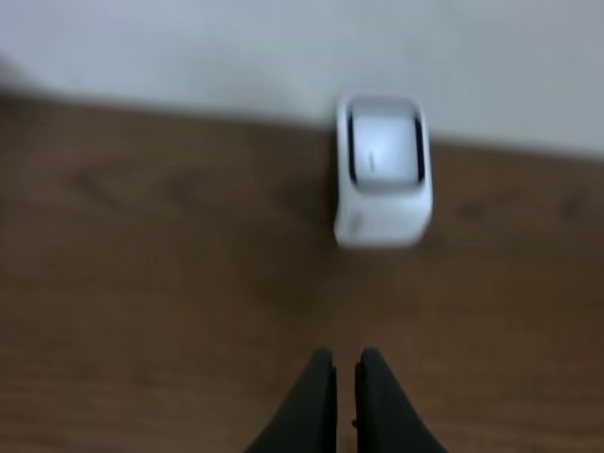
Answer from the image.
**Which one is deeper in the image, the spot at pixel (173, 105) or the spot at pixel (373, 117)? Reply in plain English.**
Depth comparison of the spot at pixel (373, 117) and the spot at pixel (173, 105): the farther is the spot at pixel (173, 105).

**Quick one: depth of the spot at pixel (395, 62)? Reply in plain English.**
Seen from the camera, the spot at pixel (395, 62) lies at a depth of 39.4 centimeters.

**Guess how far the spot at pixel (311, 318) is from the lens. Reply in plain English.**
The scene depth at the spot at pixel (311, 318) is 36.2 centimeters.

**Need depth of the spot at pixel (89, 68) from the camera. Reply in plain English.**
In camera coordinates, the spot at pixel (89, 68) has a depth of 42.3 centimeters.

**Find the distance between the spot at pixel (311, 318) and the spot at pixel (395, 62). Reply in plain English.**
Between the spot at pixel (311, 318) and the spot at pixel (395, 62), the distance is 25.9 centimeters.

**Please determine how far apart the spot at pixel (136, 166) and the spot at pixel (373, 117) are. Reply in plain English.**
The Euclidean distance from the spot at pixel (136, 166) to the spot at pixel (373, 117) measures 23.3 centimeters.

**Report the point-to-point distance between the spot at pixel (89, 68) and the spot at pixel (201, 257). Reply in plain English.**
Taking depth into account, the spot at pixel (89, 68) and the spot at pixel (201, 257) are 22.3 centimeters apart.

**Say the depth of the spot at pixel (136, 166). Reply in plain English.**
Seen from the camera, the spot at pixel (136, 166) lies at a depth of 41.4 centimeters.

